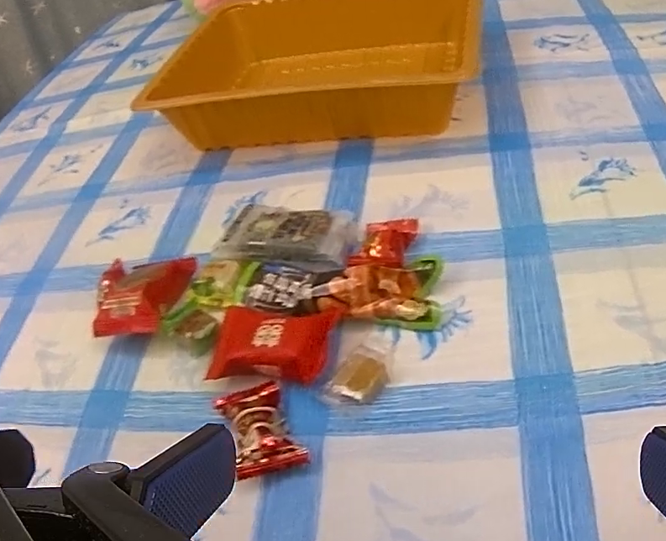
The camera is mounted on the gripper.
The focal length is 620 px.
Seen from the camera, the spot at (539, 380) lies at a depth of 279 mm.
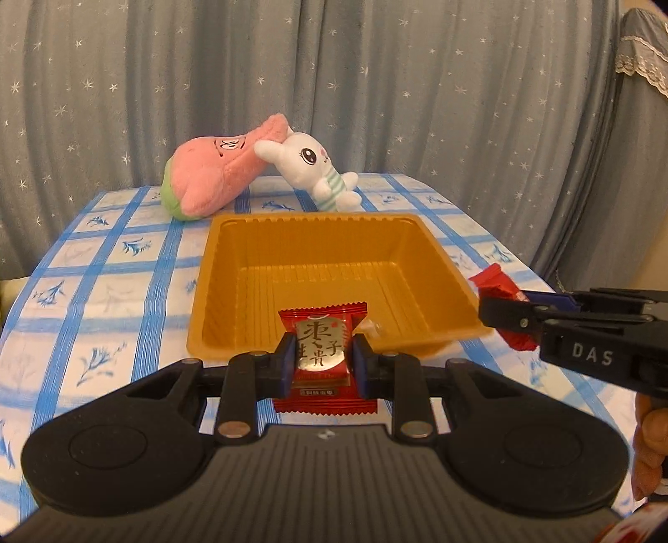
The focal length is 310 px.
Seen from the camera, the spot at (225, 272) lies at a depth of 329 mm.
